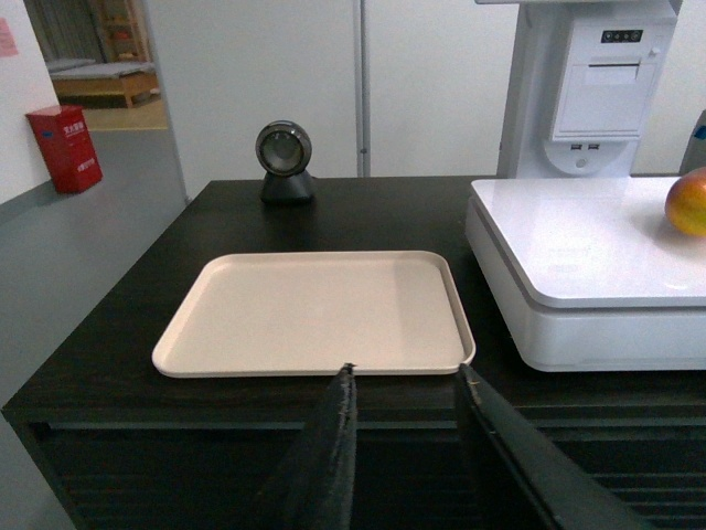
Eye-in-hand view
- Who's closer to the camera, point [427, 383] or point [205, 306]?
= point [427, 383]
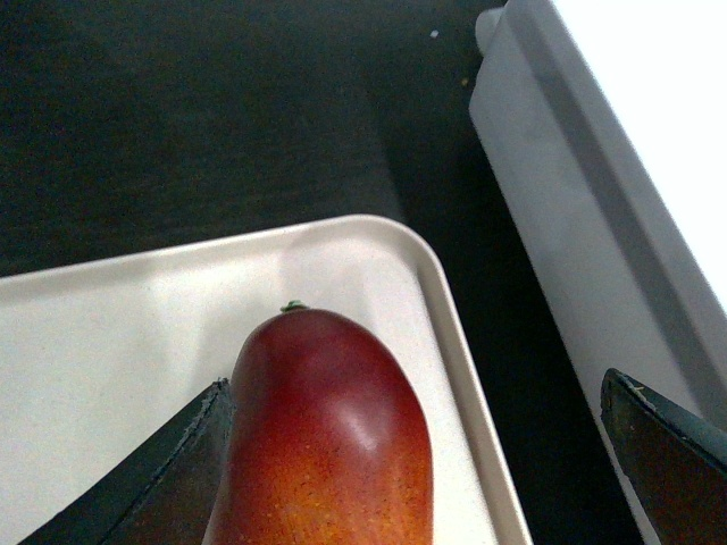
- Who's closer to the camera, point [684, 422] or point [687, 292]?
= point [684, 422]
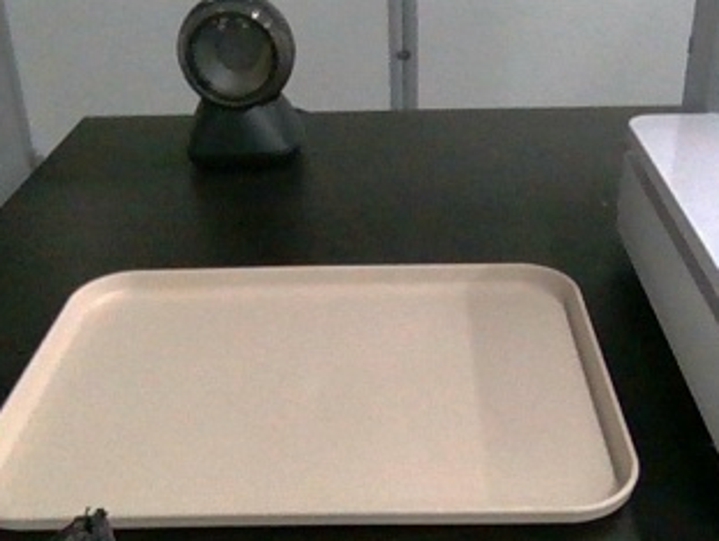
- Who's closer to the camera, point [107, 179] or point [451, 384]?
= point [451, 384]
